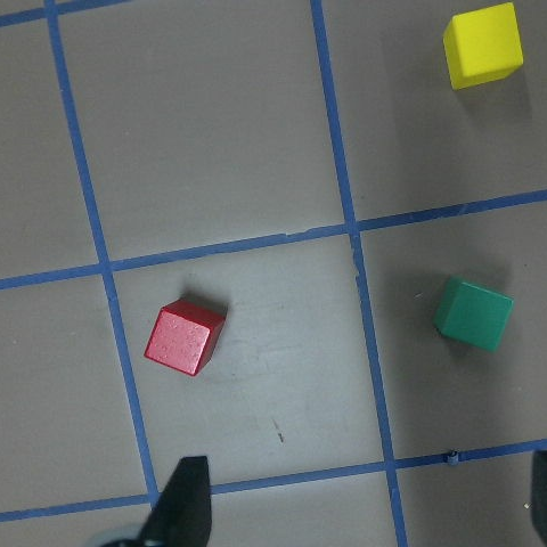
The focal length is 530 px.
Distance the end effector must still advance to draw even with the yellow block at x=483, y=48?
29.1 cm ahead.
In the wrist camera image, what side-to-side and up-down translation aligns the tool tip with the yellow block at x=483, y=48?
11.2 cm to the right and 20.9 cm up to line up with the yellow block at x=483, y=48.
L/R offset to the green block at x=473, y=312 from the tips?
Best guess: 11.1 cm to the right.
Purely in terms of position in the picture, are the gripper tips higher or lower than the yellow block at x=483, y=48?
In the picture, the gripper tips appear lower than the yellow block at x=483, y=48.
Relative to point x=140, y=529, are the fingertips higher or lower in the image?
In the image, the fingertips appear higher than point x=140, y=529.
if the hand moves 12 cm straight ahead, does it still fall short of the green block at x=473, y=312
Yes
